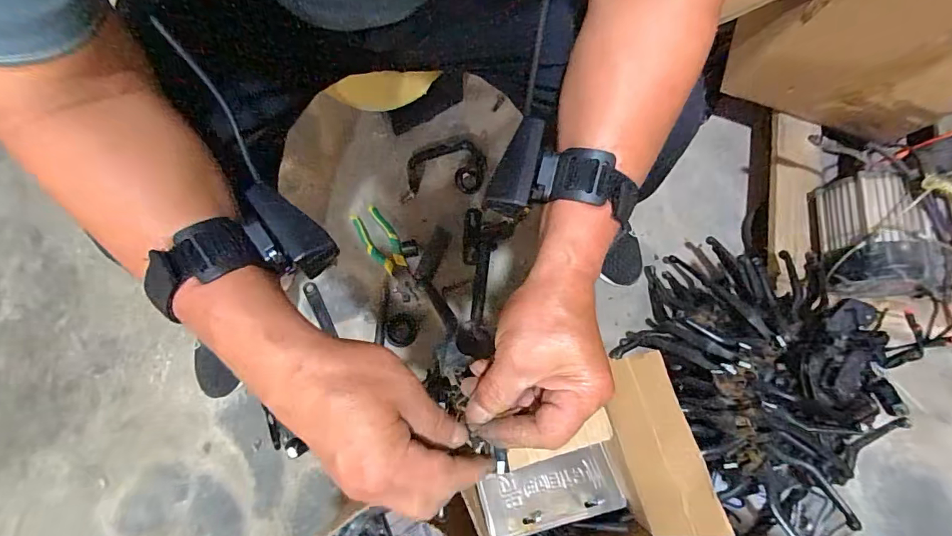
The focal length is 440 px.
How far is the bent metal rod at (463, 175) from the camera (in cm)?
84.3
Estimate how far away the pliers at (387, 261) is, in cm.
79.7
